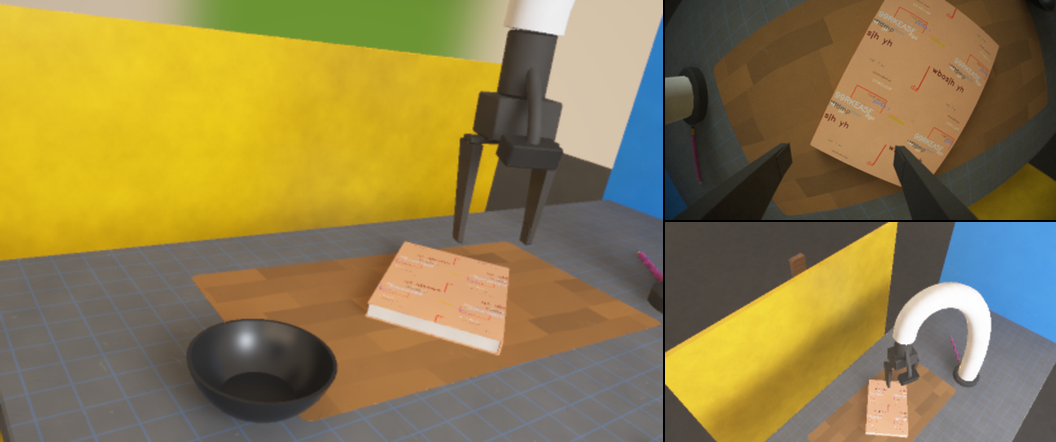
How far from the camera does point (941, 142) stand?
14.9 centimetres

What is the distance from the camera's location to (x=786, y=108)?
0.163 m

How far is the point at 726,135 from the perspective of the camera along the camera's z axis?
174 millimetres

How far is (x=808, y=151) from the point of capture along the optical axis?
17.2 centimetres

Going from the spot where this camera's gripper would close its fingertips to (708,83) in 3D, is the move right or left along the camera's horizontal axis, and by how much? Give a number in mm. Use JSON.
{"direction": "left", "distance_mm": 202}

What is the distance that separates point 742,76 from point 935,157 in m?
0.236

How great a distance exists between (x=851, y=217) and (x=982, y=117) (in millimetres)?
212

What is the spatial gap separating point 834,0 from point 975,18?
0.160 meters

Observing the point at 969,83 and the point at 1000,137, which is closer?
the point at 969,83

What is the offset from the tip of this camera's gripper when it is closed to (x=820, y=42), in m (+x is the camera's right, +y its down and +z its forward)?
(-0.025, -0.100, 0.033)

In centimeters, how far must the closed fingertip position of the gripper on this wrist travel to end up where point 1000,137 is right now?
20.7

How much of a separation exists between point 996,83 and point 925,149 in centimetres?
12.4

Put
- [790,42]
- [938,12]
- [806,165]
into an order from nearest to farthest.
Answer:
[938,12] < [790,42] < [806,165]

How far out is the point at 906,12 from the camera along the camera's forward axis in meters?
0.127

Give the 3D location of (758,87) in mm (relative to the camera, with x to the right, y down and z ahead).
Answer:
(-116, -25, 160)

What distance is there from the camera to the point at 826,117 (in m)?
0.148

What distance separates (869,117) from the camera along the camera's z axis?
5.77 inches

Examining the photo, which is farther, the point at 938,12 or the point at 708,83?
the point at 708,83

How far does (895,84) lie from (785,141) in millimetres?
133

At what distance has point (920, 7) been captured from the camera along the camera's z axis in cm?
12.5

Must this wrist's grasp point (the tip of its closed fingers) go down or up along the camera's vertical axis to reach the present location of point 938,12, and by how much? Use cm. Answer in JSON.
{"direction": "up", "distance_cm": 12.6}

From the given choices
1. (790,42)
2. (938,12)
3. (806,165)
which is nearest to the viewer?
(938,12)

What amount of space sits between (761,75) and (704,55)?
0.407 feet

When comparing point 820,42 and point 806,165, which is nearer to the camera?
point 820,42

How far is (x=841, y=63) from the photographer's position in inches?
6.02

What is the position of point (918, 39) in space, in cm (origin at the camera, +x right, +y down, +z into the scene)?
(5.2, -6.3, 13.2)

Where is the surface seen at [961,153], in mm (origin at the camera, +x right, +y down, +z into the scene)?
(122, 52, 168)
